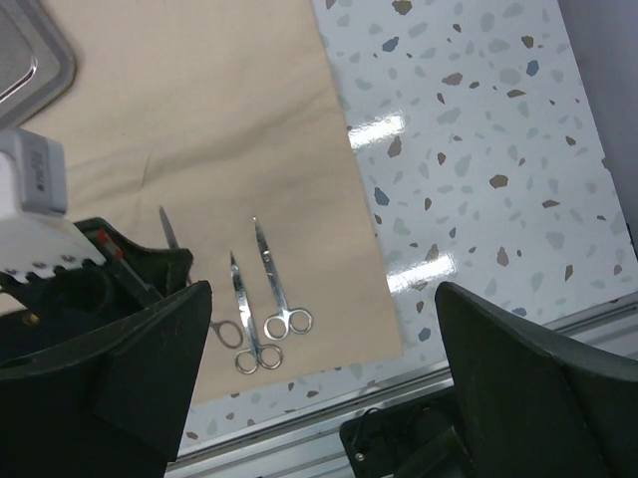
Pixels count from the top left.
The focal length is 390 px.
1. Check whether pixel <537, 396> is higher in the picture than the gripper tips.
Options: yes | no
no
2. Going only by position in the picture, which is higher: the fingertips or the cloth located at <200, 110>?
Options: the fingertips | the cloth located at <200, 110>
the cloth located at <200, 110>
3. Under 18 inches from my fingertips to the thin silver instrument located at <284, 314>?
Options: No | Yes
Yes
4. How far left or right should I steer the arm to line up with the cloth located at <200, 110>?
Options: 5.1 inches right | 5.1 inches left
5.1 inches left
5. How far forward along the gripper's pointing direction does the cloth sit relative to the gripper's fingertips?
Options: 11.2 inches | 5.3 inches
11.2 inches
